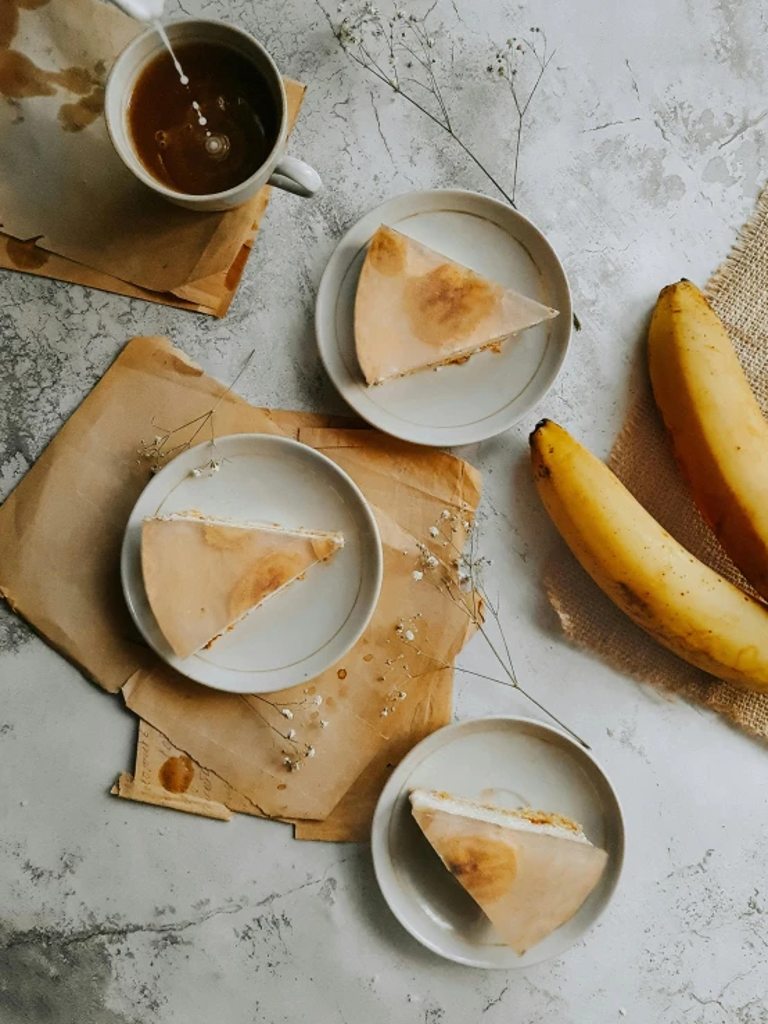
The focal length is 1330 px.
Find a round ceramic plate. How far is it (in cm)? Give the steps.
Pixel: (295, 608)
Endpoints: (234, 434), (298, 681)
Apparent size = √((298 - 234)² + (681 - 434)²) = 255 px
True size ≈ 13.1 cm
Depth = focal length × true size / apparent size = 1330 × 13.1 / 255 = 68.3 cm
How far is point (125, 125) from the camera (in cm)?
63.0
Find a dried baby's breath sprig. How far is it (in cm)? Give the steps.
Pixel: (463, 597)
Endpoints: (433, 528), (585, 747)
Apparent size = √((585 - 433)² + (747 - 528)²) = 267 px
True size ≈ 14.3 cm
Depth = focal length × true size / apparent size = 1330 × 14.3 / 267 = 71.2 cm
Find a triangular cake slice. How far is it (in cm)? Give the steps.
Pixel: (429, 309)
Endpoints: (355, 304), (556, 315)
Apparent size = √((556 - 355)² + (315 - 304)²) = 201 px
True size ≈ 10.3 cm
Depth = focal length × true size / apparent size = 1330 × 10.3 / 201 = 68.2 cm
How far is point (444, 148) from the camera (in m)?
0.724
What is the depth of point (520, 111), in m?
0.729
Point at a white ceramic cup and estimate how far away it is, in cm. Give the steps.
Pixel: (271, 75)
Endpoints: (124, 50), (312, 194)
Apparent size = √((312 - 124)² + (194 - 50)²) = 237 px
True size ≈ 11.1 cm
Depth = focal length × true size / apparent size = 1330 × 11.1 / 237 = 62.3 cm
